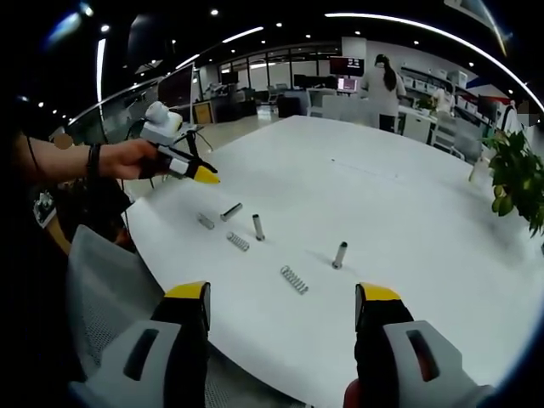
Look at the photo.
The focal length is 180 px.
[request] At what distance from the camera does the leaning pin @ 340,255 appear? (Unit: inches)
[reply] 10.1 in
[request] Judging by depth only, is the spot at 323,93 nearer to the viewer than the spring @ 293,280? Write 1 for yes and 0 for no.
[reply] 0
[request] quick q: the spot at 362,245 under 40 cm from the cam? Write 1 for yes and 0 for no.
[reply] 1
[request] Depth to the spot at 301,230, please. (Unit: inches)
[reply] 13.7 in
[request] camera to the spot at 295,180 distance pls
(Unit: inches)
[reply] 19.2 in
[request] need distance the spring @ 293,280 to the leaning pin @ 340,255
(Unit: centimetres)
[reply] 8.3 cm
